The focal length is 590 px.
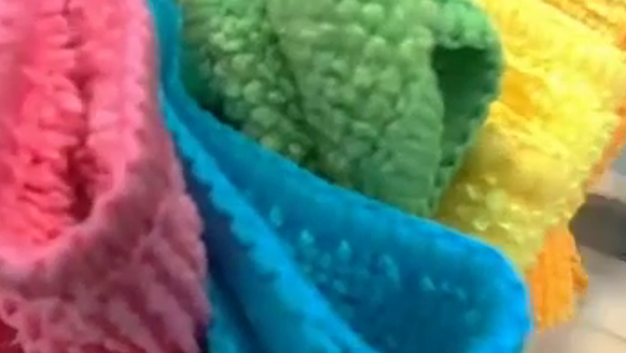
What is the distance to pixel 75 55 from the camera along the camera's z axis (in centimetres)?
6.7

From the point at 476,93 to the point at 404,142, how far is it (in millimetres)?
17

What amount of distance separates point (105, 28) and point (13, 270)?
3.0 cm

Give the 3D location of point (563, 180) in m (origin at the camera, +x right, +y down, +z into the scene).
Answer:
(0.041, 0.001, 0.104)

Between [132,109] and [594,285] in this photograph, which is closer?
[132,109]

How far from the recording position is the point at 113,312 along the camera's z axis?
0.199 feet

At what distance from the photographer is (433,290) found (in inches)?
2.79

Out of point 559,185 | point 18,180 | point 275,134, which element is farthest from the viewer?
point 559,185

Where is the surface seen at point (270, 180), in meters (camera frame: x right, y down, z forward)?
(-0.006, 0.001, 0.075)

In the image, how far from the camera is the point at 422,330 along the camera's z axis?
7.0 centimetres

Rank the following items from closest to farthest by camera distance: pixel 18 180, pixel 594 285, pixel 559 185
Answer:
pixel 18 180, pixel 559 185, pixel 594 285

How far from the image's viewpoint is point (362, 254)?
73 millimetres

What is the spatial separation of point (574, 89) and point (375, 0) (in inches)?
1.73

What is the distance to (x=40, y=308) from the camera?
59mm

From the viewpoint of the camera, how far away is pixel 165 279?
62mm

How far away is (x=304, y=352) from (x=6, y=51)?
0.048m

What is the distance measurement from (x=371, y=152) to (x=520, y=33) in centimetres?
4.2

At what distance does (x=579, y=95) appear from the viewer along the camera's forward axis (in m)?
0.107

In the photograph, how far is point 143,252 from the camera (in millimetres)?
61

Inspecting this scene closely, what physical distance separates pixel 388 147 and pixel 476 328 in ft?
0.089

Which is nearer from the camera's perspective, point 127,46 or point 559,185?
point 127,46

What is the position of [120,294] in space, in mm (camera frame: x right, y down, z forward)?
(-21, 13, 60)

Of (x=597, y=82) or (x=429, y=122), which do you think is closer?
(x=429, y=122)
